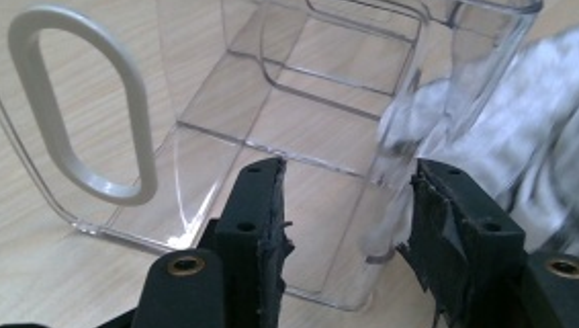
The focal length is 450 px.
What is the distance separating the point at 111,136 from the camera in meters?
0.250

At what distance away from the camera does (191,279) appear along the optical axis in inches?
2.65

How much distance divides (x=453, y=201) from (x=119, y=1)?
335 millimetres

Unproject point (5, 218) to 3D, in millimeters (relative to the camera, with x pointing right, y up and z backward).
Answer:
(-131, -25, -210)

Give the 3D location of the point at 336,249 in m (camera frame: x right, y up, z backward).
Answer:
(0.023, -0.041, -0.213)

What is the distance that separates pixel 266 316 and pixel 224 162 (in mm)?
169

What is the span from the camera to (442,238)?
8.5 cm

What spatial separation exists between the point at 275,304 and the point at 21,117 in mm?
228

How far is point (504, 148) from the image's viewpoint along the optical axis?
12.9 cm

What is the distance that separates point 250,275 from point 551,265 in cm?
4.9

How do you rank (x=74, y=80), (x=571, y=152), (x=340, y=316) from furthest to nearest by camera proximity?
(x=74, y=80) > (x=340, y=316) > (x=571, y=152)

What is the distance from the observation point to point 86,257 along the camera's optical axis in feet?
0.655

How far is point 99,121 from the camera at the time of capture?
0.257 m

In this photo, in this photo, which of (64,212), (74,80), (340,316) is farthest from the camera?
(74,80)

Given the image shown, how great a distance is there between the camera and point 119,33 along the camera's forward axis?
0.317m

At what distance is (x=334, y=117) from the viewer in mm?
277

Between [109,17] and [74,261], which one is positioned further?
[109,17]

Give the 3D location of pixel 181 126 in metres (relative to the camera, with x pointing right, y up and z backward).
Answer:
(-0.062, 0.022, -0.261)

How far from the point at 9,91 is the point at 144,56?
8.1cm

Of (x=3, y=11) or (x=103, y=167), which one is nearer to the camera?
(x=103, y=167)

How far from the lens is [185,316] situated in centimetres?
5.9

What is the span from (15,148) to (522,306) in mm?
242

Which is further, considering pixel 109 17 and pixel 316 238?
pixel 109 17
